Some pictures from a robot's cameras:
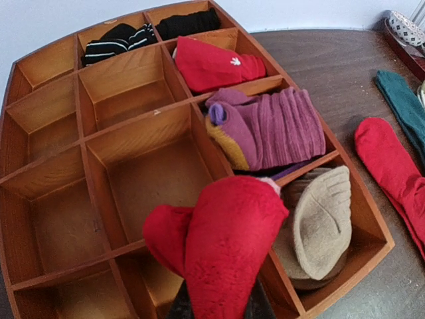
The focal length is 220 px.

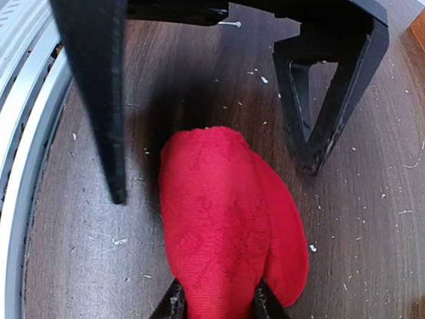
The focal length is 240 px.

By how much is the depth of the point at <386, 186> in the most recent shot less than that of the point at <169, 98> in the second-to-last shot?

7.5 cm

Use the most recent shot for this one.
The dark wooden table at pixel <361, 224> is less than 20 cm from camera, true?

Yep

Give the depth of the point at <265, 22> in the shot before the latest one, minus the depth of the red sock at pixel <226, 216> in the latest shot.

24.2 cm

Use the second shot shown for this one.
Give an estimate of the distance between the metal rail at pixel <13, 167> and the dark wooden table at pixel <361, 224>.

Approximately 21.6 cm

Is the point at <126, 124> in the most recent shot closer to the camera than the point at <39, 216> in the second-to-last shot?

Yep

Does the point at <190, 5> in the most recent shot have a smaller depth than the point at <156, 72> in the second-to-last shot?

Yep

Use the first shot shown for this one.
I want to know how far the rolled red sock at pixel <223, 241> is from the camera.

Approximately 7.2 cm

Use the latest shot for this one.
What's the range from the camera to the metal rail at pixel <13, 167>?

Approximately 11.1 cm

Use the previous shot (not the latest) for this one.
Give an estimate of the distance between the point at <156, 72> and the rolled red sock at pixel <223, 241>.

Approximately 19.9 cm

